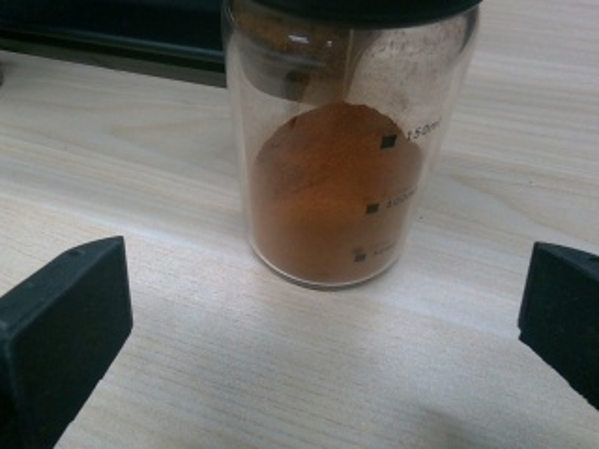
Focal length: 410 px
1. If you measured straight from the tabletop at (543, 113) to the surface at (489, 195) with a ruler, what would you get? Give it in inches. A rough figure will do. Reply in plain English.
The vector from the tabletop at (543, 113) to the surface at (489, 195) has a length of 4 inches.
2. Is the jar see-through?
Yes, it's clear.
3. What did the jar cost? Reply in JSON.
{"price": null, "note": "can't tell from the photo"}
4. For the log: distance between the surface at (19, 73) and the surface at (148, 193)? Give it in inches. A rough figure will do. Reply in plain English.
Between the surface at (19, 73) and the surface at (148, 193), the distance is 7 inches.
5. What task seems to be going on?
The gripper seems to be reaching to grasp a jar of powder.
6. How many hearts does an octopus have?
Three hearts.
